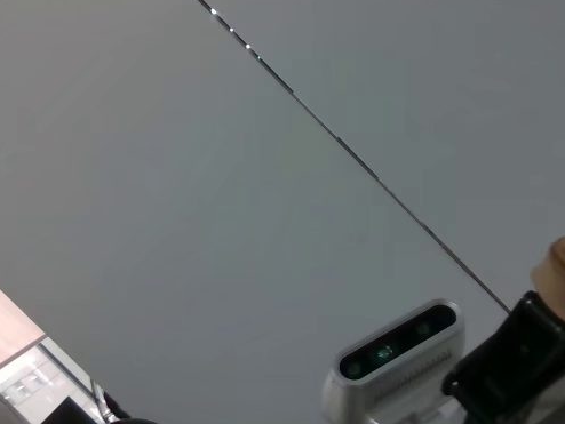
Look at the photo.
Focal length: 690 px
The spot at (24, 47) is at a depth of 79.1 centimetres.
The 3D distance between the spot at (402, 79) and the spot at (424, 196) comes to 13.2 centimetres.
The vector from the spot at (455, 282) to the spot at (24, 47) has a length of 55.1 centimetres.
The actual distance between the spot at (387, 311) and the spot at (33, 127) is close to 45.3 centimetres.
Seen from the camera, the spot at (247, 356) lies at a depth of 81.8 centimetres.
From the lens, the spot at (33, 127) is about 80.5 centimetres away.
